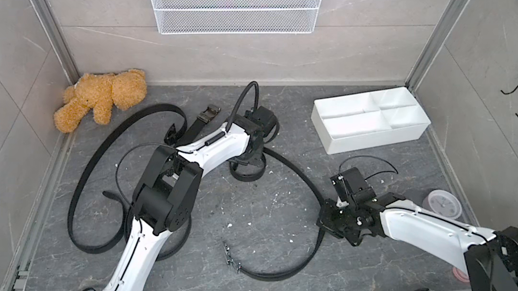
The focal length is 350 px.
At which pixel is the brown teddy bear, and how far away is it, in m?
(123, 90), 1.081 m
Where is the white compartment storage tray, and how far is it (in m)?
(349, 122), 1.080 m
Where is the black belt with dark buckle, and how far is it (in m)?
(180, 136), 1.073 m
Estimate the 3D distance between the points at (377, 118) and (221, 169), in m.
0.508
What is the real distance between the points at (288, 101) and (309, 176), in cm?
29.2
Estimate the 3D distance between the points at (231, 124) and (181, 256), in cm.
37.5
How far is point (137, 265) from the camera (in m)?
0.617
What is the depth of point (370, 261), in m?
0.854
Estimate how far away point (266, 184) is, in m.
0.990
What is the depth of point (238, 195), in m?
0.967
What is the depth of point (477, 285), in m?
0.452
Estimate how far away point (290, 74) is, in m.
1.251
